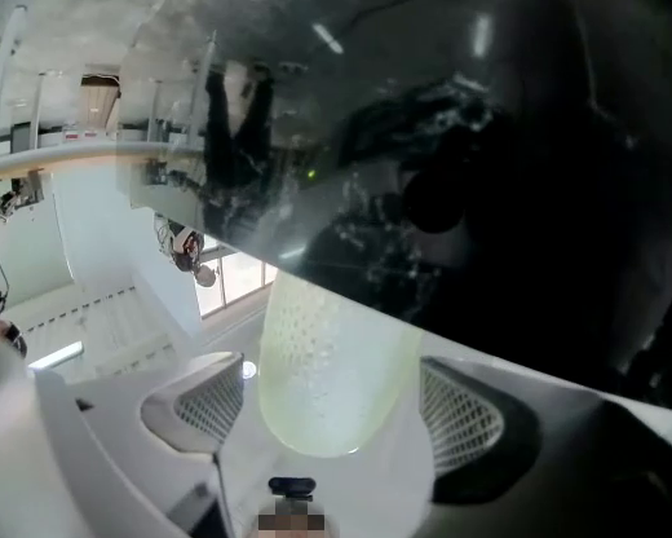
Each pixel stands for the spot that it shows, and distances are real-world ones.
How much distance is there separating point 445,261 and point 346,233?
0.027m

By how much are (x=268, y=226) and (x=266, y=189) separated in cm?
1.3

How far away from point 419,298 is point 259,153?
6.8cm

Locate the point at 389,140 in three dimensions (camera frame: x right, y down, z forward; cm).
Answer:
(1.4, -3.3, 4.4)

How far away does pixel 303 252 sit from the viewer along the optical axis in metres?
0.061

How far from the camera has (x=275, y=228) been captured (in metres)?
0.062

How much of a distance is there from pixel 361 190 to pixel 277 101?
1.72 inches

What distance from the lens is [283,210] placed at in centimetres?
6.0

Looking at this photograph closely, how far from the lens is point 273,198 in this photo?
6.0 centimetres

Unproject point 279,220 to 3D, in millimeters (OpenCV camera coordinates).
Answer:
(-18, -16, 61)

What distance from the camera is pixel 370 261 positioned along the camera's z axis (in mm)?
53

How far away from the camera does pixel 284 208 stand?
0.195ft

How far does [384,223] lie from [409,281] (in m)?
0.017

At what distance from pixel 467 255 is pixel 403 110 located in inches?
1.58

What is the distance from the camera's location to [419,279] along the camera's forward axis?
0.050 metres

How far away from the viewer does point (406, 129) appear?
0.042 m

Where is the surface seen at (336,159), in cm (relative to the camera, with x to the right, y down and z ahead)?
(0.1, -3.1, 5.0)

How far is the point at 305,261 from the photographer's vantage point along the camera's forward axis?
0.061 meters
